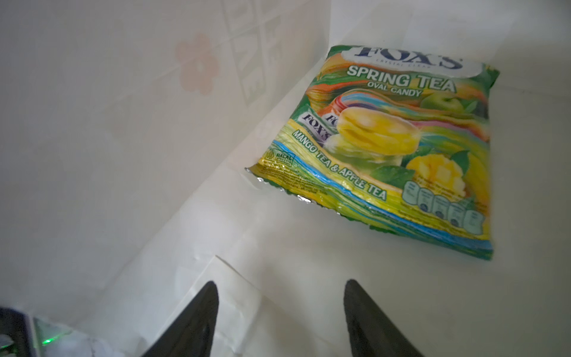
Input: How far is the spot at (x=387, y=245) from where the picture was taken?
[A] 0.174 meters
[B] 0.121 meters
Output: B
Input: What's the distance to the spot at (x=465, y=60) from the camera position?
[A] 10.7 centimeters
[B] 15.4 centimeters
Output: B
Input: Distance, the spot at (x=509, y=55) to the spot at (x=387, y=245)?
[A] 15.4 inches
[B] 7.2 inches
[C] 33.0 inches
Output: B
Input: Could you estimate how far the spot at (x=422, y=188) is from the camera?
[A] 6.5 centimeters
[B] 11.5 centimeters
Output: B
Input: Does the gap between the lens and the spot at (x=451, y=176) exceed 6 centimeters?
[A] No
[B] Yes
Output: B
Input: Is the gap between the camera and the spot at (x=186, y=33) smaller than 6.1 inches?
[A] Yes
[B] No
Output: A
